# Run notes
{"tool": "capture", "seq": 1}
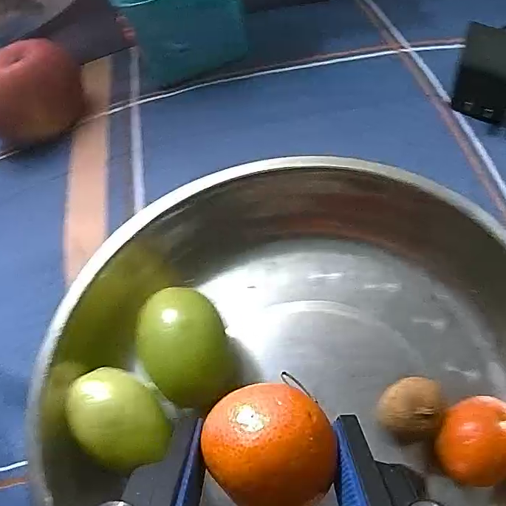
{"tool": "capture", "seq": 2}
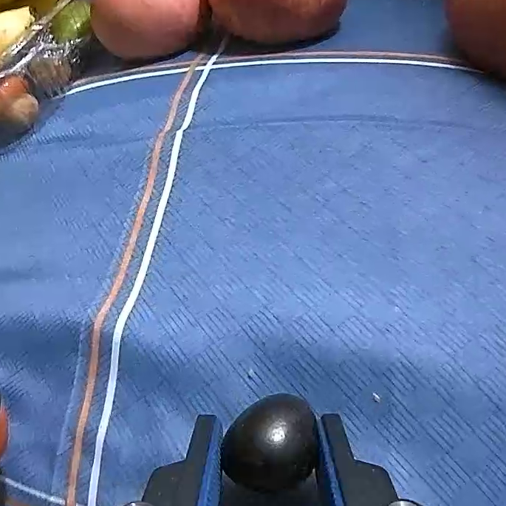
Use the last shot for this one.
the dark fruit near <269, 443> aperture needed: 0.9 inches
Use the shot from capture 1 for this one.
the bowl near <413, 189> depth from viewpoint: 7.4 inches
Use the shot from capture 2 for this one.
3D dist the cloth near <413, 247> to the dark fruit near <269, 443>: 3.5 inches
